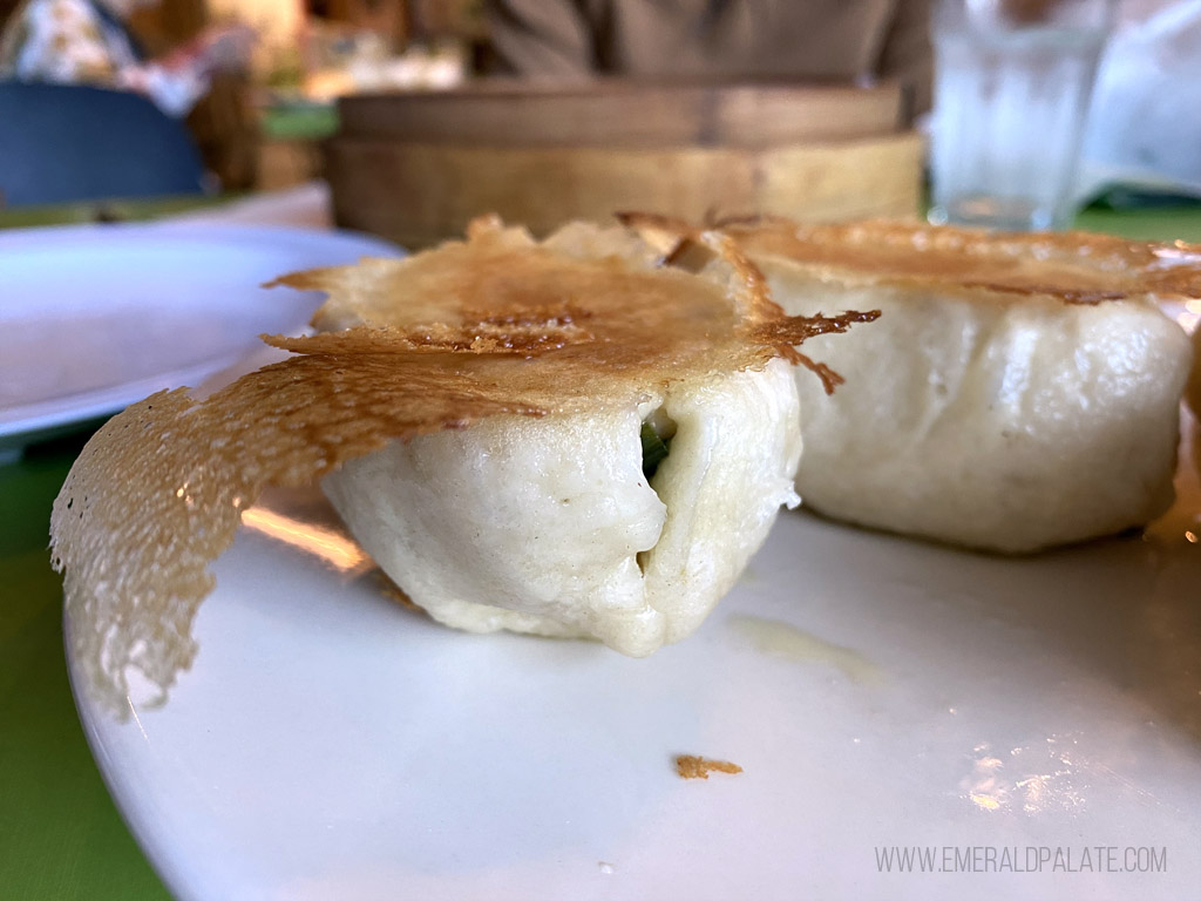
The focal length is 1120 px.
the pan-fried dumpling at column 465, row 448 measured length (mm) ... 124
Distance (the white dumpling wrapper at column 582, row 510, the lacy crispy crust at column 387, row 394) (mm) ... 32
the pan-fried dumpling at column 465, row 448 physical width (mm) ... 57
